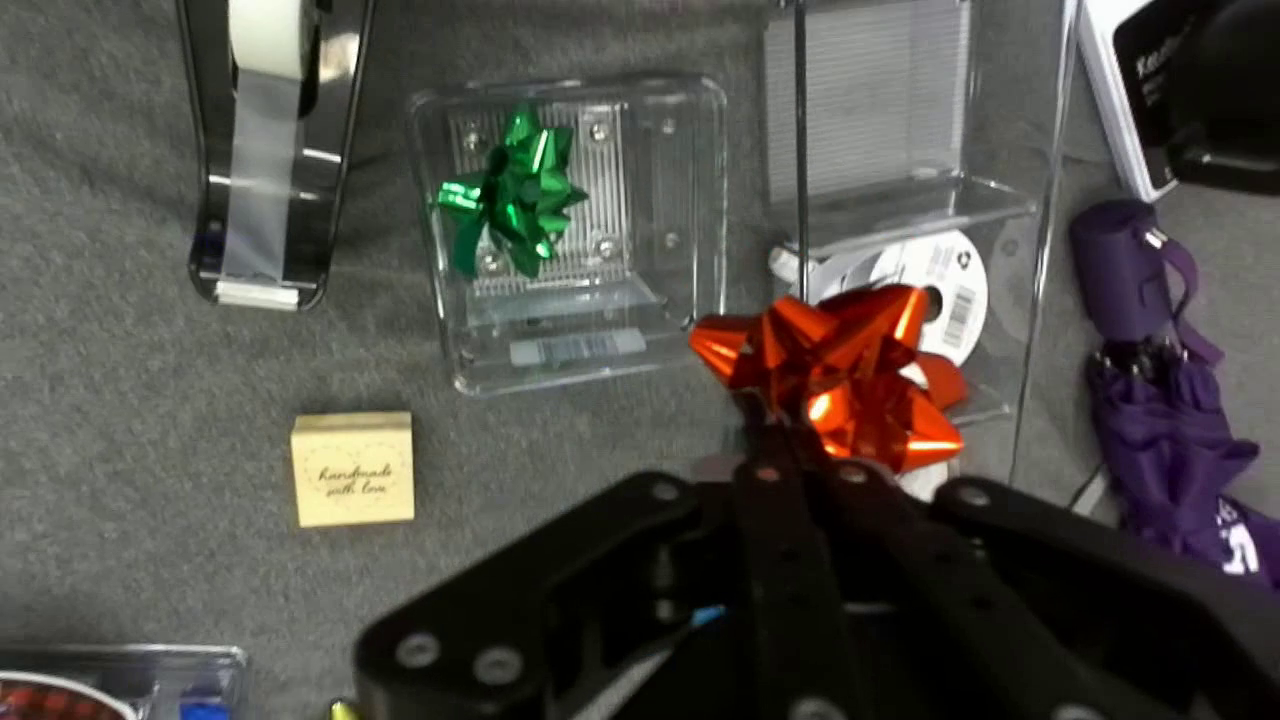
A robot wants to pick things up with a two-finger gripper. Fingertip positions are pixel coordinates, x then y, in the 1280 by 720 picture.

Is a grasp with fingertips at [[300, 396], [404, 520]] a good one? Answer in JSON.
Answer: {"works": true}

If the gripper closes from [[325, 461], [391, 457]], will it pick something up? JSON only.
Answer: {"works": false, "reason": "too_narrow"}

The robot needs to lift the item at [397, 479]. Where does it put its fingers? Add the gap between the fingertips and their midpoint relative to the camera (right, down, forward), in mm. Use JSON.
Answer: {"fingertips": [[275, 464], [437, 454]], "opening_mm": 73, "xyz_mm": [-136, 46, 354]}

